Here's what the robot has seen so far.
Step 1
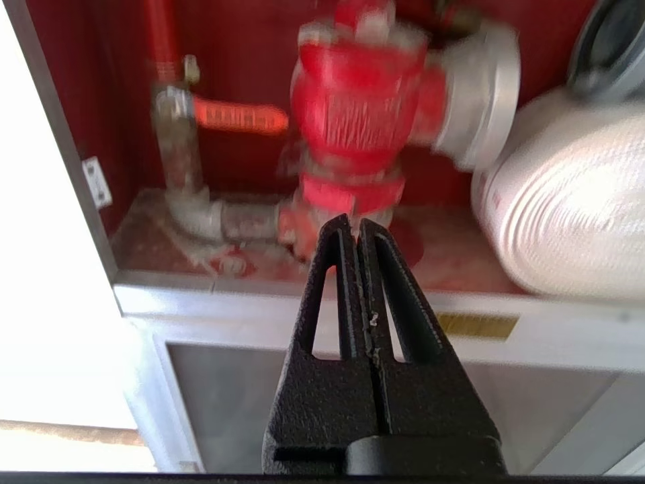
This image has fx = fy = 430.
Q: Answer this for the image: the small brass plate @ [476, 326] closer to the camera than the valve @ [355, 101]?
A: No
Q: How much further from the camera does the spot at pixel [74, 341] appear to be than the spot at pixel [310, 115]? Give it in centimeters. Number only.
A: 49.1
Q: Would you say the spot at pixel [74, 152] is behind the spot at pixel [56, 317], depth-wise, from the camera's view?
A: No
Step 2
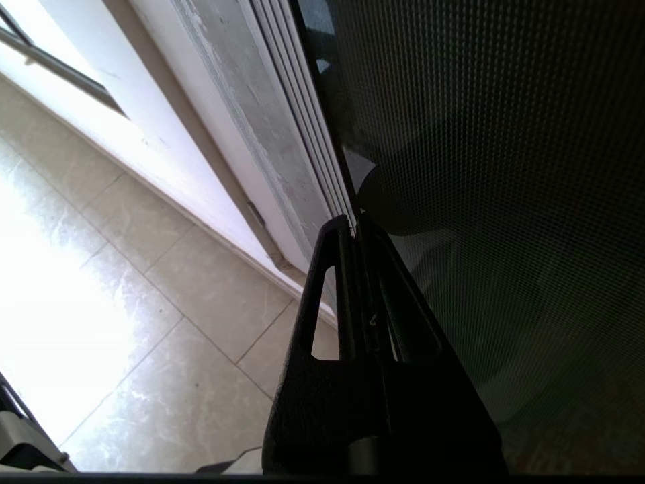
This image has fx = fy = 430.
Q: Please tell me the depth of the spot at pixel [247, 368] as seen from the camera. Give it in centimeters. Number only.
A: 139.2
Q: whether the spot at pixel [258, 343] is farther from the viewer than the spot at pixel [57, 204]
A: No
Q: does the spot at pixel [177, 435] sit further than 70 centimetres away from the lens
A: Yes
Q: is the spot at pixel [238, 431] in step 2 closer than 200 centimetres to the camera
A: Yes
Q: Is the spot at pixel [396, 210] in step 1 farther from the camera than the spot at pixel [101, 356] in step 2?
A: No
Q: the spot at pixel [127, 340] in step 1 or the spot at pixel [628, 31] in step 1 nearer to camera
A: spot at pixel [628, 31] in step 1
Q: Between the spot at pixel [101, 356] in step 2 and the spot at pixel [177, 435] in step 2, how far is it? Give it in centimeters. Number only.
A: 46.1
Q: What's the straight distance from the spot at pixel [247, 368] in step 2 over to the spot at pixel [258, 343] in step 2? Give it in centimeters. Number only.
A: 8.5
